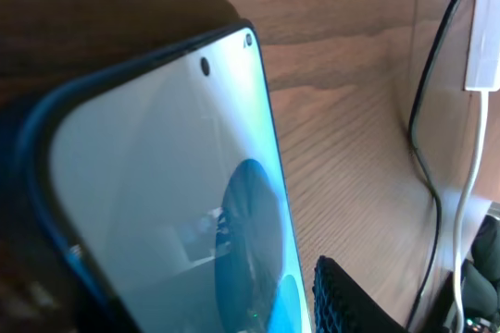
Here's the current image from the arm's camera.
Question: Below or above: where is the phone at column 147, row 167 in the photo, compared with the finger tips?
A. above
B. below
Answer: A.

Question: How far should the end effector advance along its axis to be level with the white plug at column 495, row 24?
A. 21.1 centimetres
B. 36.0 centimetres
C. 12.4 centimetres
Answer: A.

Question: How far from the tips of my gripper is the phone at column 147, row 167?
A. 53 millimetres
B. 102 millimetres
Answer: A.

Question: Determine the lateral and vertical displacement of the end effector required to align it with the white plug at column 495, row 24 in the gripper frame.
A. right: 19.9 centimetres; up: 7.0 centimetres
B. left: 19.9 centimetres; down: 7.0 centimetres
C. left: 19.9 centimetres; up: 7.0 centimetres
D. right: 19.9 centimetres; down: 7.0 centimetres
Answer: A.

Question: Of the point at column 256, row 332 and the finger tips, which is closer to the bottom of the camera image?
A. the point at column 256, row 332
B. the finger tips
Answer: A.

